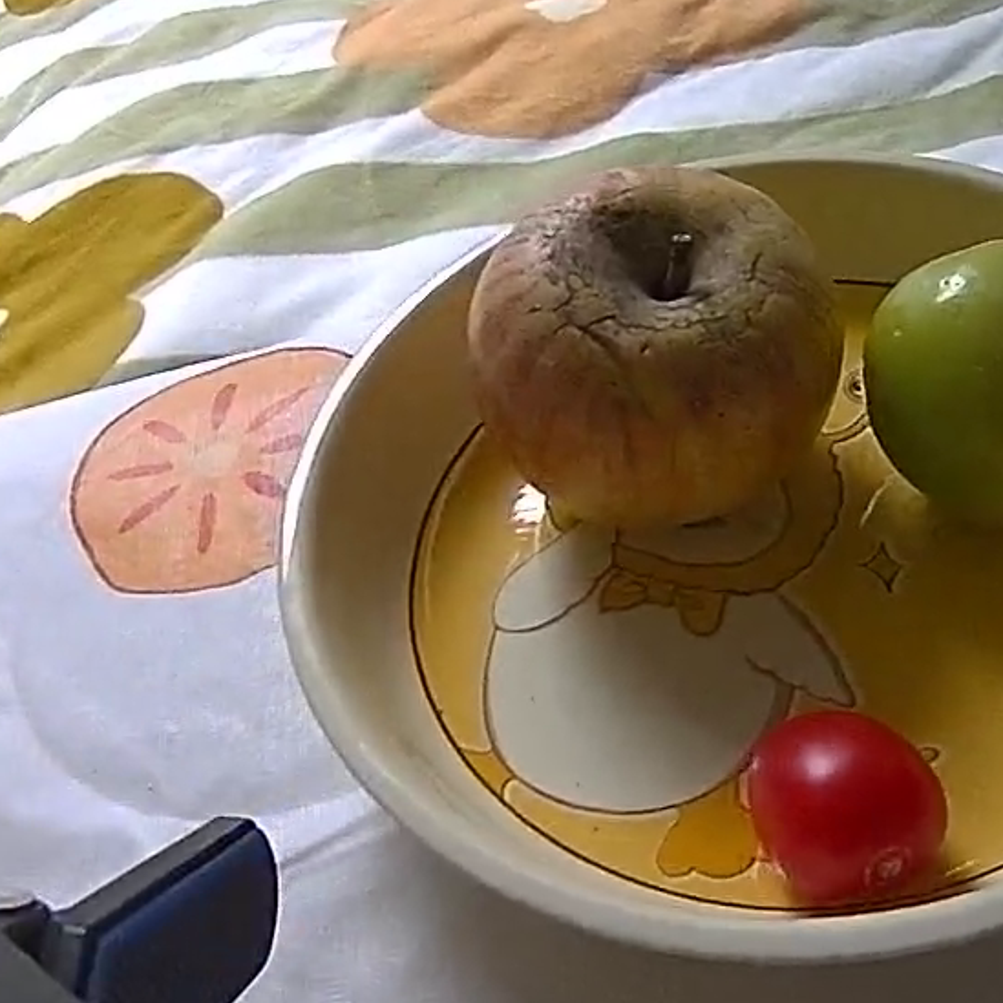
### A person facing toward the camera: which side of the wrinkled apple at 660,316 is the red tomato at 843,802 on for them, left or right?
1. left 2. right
1. left

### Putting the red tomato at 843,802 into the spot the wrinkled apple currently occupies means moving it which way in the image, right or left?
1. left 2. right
1. left

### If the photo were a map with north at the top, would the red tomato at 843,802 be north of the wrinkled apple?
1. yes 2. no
2. no

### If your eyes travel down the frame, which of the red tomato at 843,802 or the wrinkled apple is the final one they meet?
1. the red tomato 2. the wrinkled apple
1. the red tomato

